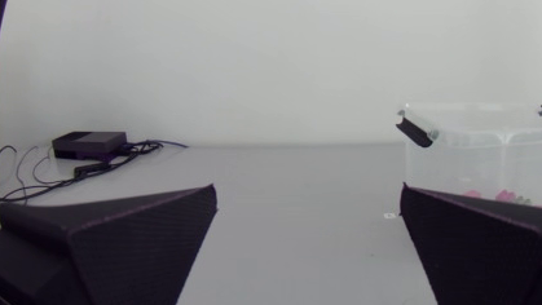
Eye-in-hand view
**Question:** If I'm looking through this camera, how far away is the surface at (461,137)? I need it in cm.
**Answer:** Around 24.2 cm.

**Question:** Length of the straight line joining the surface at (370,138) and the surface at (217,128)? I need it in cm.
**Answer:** Around 42.9 cm.

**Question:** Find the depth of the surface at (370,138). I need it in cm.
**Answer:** Around 78.5 cm.

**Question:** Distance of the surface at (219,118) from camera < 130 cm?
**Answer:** Yep.

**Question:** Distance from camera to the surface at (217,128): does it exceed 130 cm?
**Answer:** Nope.

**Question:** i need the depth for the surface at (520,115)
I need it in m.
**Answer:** Around 0.367 m.

